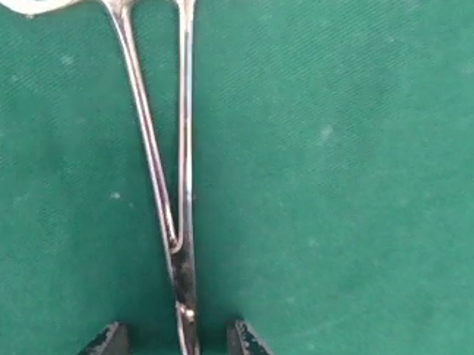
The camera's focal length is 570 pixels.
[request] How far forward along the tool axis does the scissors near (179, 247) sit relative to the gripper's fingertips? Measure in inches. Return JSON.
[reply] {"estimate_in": 0.4}
